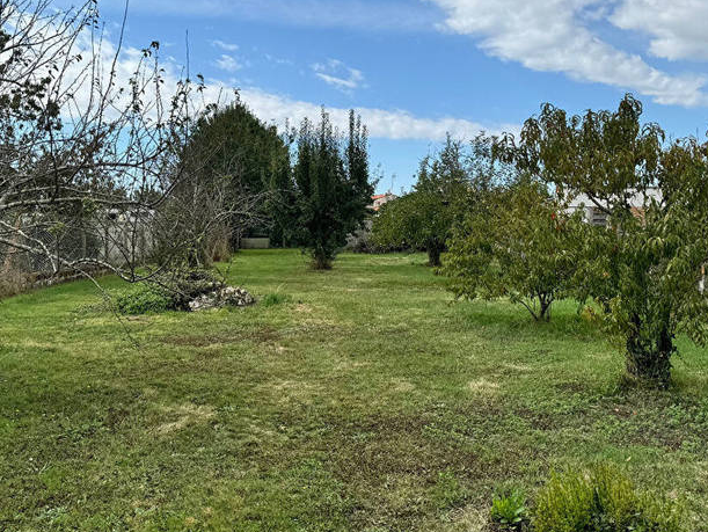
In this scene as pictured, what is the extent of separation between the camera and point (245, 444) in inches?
185

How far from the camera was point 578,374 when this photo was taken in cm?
659

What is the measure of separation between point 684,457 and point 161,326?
7605mm

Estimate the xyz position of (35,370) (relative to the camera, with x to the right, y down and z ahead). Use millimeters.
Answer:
(-3483, 1128, 6875)

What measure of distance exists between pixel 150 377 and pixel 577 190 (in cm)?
518

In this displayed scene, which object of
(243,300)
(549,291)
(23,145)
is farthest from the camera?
(243,300)

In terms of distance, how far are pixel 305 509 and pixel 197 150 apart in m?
6.96

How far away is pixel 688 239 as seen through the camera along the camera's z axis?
545 centimetres

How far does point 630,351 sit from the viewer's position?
19.7 feet

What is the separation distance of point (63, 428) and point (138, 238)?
782 cm

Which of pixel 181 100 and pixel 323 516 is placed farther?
pixel 181 100

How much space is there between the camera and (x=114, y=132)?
555cm

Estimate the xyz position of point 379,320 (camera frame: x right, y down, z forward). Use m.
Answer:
(0.40, 0.85, 10.29)

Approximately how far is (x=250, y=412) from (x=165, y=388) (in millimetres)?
1219

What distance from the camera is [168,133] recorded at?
239 inches

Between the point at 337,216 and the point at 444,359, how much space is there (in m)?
12.5

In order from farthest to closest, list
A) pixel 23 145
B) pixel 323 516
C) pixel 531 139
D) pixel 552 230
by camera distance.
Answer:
pixel 531 139 → pixel 552 230 → pixel 23 145 → pixel 323 516

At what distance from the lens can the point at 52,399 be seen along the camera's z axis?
5800 millimetres

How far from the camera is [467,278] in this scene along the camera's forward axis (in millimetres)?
10212

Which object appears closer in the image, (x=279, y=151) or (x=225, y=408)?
(x=225, y=408)

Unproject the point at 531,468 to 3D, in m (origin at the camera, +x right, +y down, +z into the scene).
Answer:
(1.11, 1.27, 4.14)

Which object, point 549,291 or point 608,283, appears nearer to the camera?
point 608,283

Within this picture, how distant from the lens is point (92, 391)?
6.09 m
